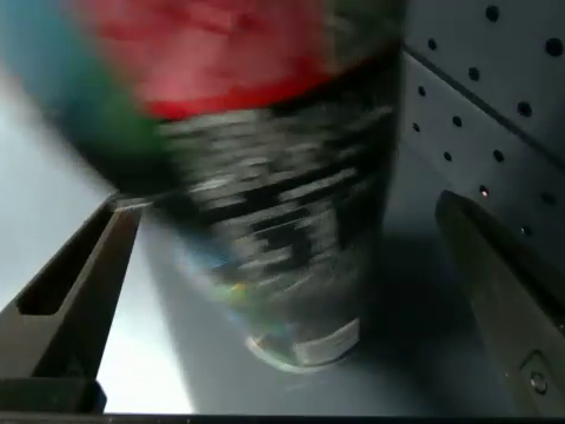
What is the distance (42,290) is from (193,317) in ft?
0.40

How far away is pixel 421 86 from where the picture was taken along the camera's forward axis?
19.7 cm

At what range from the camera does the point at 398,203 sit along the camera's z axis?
20.4 cm

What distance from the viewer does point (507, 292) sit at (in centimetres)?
8.9

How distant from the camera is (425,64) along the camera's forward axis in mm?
189

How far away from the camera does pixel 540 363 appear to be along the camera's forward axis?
0.08 meters

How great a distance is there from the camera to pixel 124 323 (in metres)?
0.20

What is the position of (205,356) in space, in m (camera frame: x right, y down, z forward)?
(-0.037, 0.069, 0.183)

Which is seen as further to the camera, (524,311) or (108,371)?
(108,371)

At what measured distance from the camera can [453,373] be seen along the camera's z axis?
163mm

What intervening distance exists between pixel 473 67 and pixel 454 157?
4.7 centimetres

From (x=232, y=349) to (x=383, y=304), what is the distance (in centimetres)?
7.4

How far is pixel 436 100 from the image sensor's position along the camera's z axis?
0.19 meters

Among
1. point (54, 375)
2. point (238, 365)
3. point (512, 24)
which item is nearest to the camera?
point (54, 375)

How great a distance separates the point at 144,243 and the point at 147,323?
48 millimetres

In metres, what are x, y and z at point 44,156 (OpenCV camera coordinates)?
(-0.180, -0.042, 0.282)

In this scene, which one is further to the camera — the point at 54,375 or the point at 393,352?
the point at 393,352
